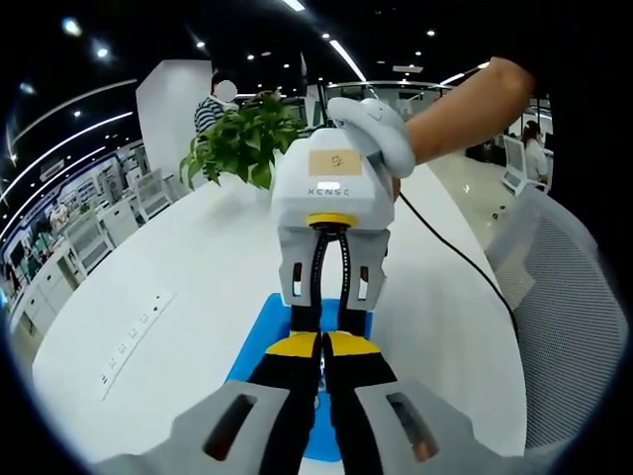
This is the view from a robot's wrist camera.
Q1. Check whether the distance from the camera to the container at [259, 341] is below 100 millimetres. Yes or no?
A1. No.

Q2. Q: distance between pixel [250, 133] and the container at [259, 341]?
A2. 467 millimetres.

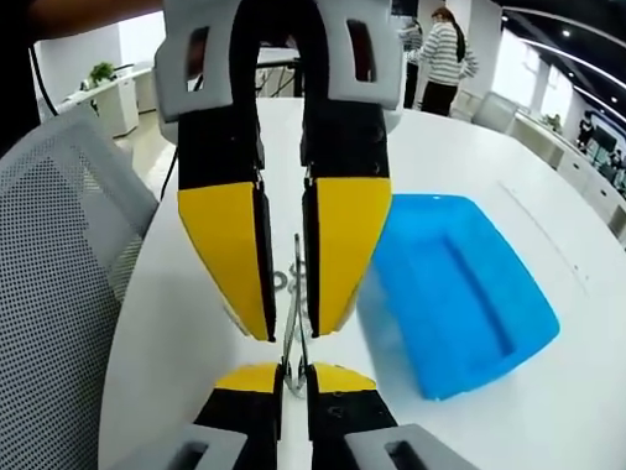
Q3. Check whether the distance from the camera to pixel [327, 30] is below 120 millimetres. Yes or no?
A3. Yes.

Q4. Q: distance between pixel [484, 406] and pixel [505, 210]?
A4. 324 millimetres.

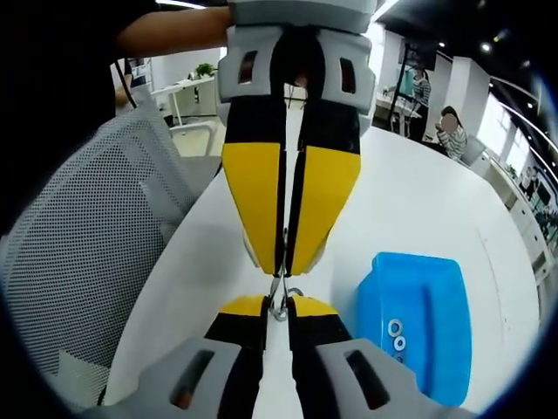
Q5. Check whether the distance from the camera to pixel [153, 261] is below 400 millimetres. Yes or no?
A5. Yes.

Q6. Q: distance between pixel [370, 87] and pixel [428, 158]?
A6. 616 millimetres.

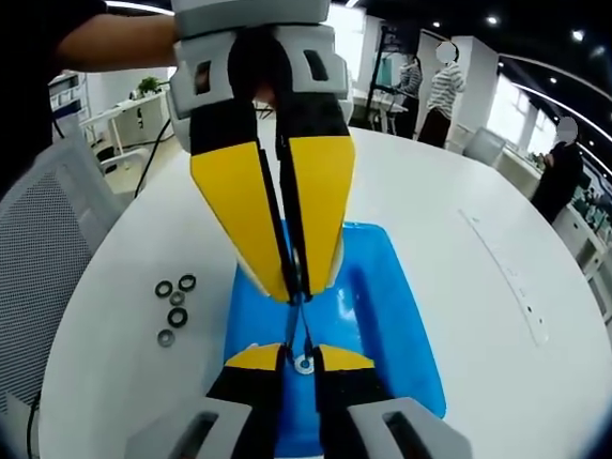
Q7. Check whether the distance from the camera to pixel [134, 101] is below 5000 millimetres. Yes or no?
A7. Yes.

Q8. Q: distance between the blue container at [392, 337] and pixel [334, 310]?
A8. 56 millimetres.

